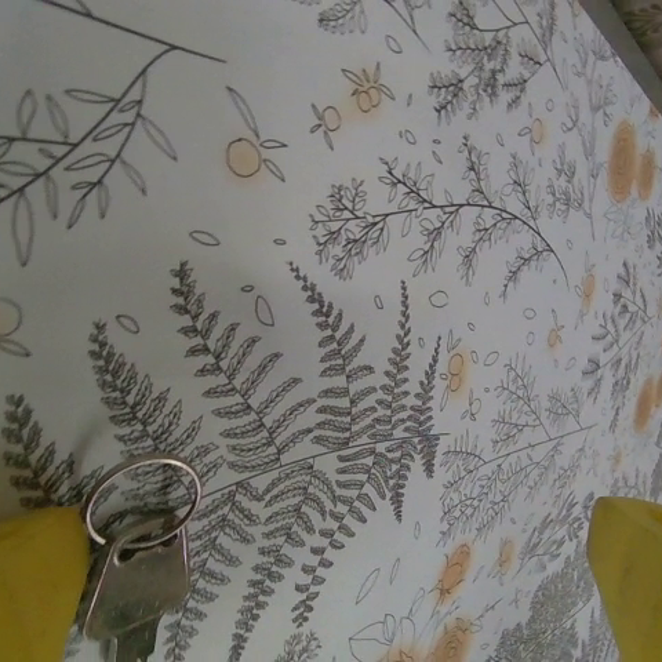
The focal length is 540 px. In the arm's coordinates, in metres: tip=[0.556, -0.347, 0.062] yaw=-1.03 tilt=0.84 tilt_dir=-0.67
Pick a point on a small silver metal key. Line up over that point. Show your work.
Small silver metal key: pixel (135, 586)
Where the gripper would land: (213, 468)
Offset right in the image ~ -0.021 m
Offset up in the image ~ -0.016 m
Image right, in the arm's axes = (cos(yaw), sin(yaw)) = (cos(-1.03), sin(-1.03)) = (0.515, -0.857)
Image up, in the arm's axes = (-sin(yaw), cos(yaw)) = (0.857, 0.515)
Move = offset right * image right + offset up * image up = -0.021 * (0.515, -0.857) + (-0.016) * (0.857, 0.515) = (-0.025, 0.010) m
Target = tip + move = (0.556, -0.347) + (-0.025, 0.010) = (0.531, -0.337) m
Distance to move = sqrt((-0.025)**2 + 0.010**2) = 0.027 m
Lined up to begin with (within 0.02 m)? 0.027 >= 0.02, so no
